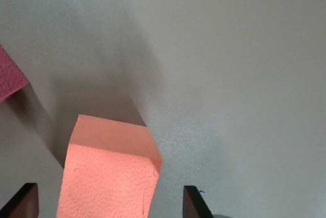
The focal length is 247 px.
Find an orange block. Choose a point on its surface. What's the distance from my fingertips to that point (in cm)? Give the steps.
Where the fingertips would meet: pixel (111, 198), depth: about 16.4 cm
Orange block: pixel (109, 181), depth: about 15.4 cm
Ahead = object depth - fingertip depth = 15.4 - 16.4 = -1.0 cm
Right of the fingertips: about 0.0 cm
Down from the fingertips: about -1.4 cm
Straight-line distance = sqrt(ahead^2 + right^2 + down^2) = sqrt((-1.0)^2 + 0.0^2 + (-1.4)^2) = 1.7 cm
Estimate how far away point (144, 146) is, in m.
0.169
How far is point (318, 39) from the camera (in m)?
0.203
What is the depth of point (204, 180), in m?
0.231
